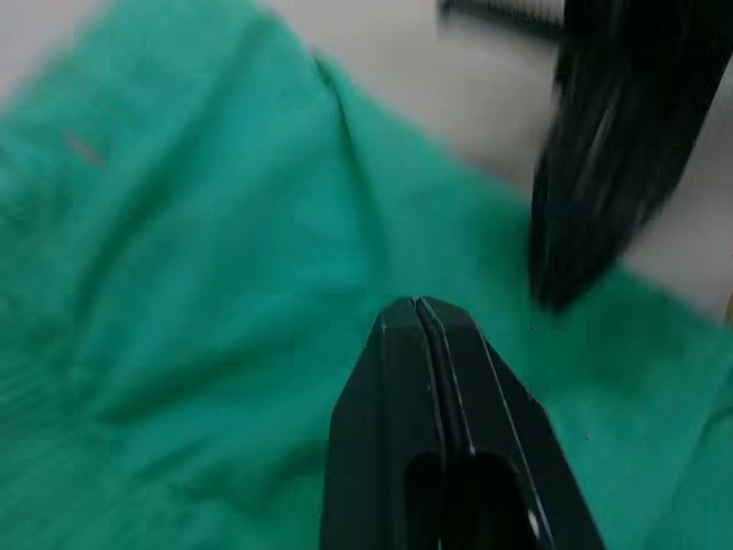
Q: I need to know which is nearer the camera, the spot at pixel (402, 203) or the spot at pixel (335, 117).
A: the spot at pixel (402, 203)
Q: What's the depth of the spot at pixel (273, 70) in this frame?
A: 17.2 centimetres
Q: camera to the spot at pixel (331, 166) distance pls
A: 15.2 centimetres
Q: what's the real distance the spot at pixel (331, 166) to the spot at pixel (175, 527)
A: 11.1 centimetres
Q: Is the spot at pixel (111, 147) less than 33 centimetres away from where the picture was taken?
A: yep
Q: The spot at pixel (360, 165) is how far from the camera?
A: 15.1 centimetres
Q: What's the as-the-crow-flies distance from the spot at pixel (360, 165) to the spot at pixel (111, 147)?
A: 8.5 centimetres
Q: How far does the spot at pixel (175, 527) lie from the point of view of this shot?
A: 9.4 centimetres
